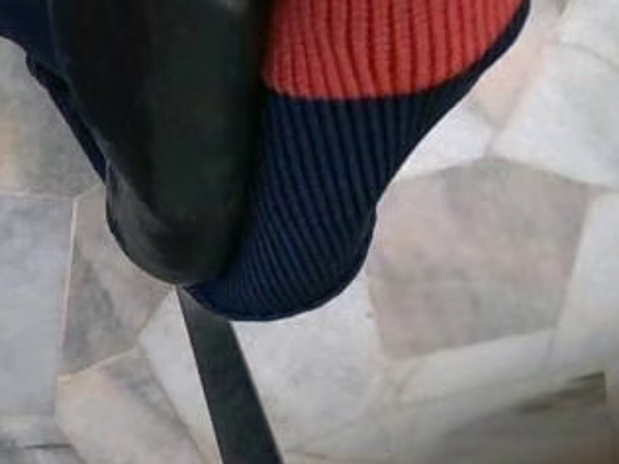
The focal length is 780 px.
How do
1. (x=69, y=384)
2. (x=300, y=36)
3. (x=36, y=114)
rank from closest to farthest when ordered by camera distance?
(x=300, y=36)
(x=36, y=114)
(x=69, y=384)

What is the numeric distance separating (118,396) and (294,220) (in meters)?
0.83

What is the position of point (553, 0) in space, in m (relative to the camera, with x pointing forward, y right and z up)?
(0.794, 0.225, 0.215)

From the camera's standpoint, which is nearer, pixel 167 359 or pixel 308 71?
pixel 308 71

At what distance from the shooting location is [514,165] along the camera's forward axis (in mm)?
873

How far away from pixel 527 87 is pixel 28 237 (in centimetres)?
51.8

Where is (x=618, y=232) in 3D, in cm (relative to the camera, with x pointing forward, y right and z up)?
(95.9, 35.1, -0.2)

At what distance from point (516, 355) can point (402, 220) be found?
0.886 ft

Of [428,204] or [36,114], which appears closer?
[36,114]

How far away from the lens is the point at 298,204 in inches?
2.79

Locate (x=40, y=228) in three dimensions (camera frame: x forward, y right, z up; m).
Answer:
(0.731, -0.260, 0.005)

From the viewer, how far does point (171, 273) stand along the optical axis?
8.9 centimetres

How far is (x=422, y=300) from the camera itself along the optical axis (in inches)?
36.35

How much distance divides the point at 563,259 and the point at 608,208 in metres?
0.07

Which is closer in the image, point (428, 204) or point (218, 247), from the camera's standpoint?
point (218, 247)

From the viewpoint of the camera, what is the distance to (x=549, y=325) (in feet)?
3.27

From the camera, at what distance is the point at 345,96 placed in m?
0.06

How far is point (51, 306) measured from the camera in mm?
774

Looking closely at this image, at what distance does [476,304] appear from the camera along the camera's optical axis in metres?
0.95

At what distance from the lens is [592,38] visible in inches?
32.66

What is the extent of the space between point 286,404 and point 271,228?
88.9cm

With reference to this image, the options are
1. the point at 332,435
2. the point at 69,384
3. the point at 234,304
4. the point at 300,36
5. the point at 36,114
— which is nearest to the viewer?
the point at 300,36
